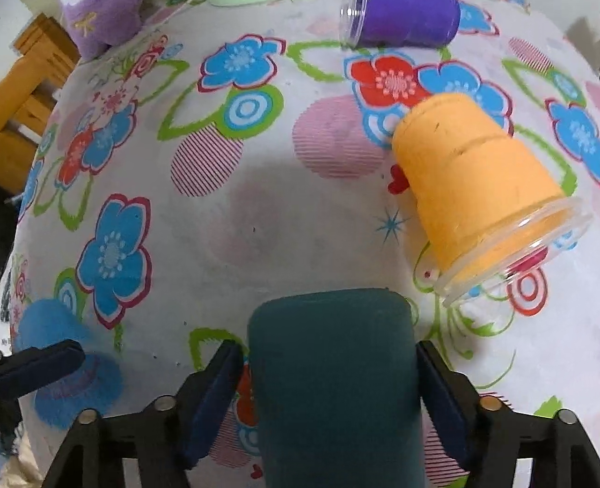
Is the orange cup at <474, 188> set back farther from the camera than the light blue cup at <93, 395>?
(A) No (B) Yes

(A)

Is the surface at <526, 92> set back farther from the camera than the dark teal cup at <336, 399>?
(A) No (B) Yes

(B)

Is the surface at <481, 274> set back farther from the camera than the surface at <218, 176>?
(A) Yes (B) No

(B)

